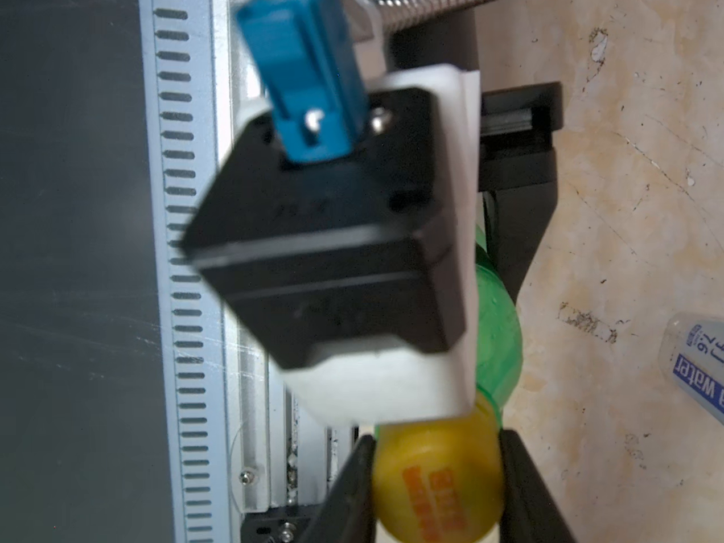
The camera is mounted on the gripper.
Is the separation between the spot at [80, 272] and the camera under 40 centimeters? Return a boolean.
True
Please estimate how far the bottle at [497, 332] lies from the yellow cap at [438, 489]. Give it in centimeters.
5.8
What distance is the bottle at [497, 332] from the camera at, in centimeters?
12.4
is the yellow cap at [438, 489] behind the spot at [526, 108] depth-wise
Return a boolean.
False
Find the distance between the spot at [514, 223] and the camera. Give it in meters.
0.118
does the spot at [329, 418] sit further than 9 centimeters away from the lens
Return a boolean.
False
